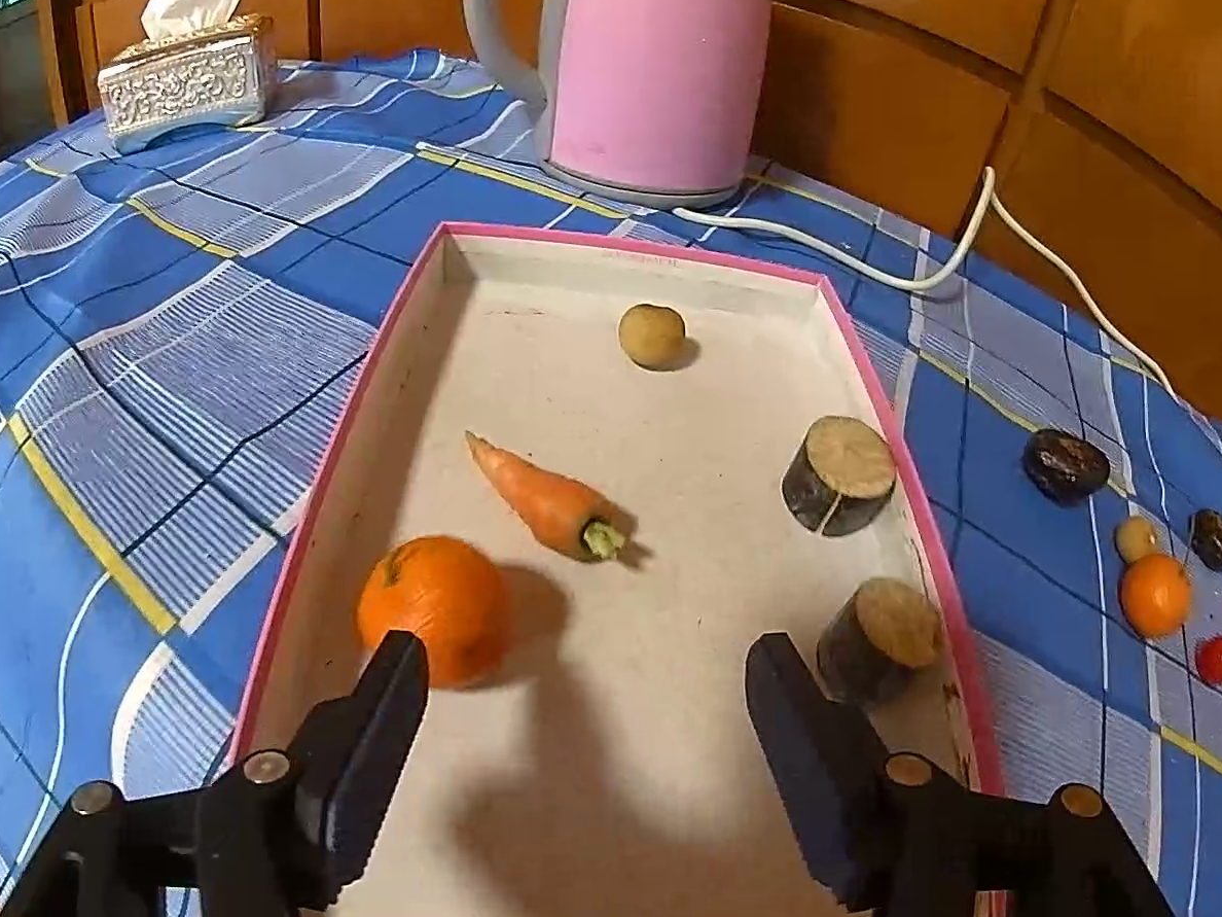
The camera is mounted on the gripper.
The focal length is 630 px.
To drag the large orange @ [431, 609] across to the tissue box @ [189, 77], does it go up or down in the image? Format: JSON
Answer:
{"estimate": "up"}
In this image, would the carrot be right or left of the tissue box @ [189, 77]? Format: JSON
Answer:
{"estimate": "right"}
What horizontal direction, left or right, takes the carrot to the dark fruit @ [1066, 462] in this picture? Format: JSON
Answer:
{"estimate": "right"}
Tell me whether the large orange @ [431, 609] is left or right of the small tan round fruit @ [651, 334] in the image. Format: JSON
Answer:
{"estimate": "left"}
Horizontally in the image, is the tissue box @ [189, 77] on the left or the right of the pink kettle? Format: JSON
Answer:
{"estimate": "left"}
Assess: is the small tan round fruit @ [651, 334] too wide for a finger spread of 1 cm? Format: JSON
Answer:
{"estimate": true}
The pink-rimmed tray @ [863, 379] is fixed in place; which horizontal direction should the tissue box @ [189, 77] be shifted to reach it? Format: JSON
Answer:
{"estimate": "right"}
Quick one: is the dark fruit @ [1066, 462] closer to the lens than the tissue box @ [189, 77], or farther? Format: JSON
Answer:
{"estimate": "closer"}
